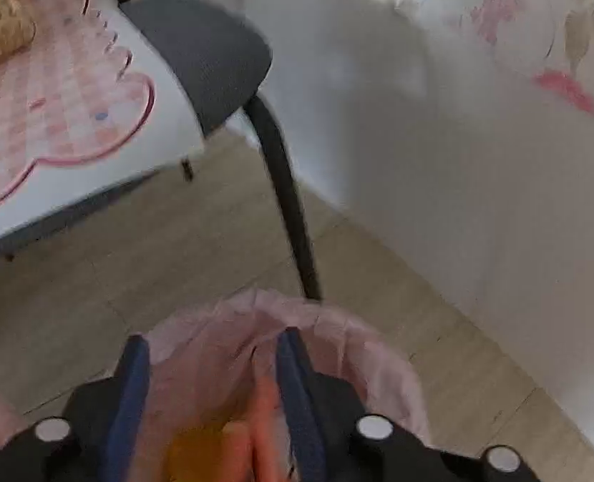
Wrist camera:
Camera-to-grey chair seen at x=205, y=52 range (centimetres)? Number only.
Answer:
29.6
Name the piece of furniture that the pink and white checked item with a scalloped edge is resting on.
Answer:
A dark grey chair.
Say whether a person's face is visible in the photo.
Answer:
No, no face is visible.
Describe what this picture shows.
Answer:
A dark two-fingered gripper reaches over a pink-lined container holding orange and yellow items, with a dark grey chair on a wood-look floor beside a white wall.
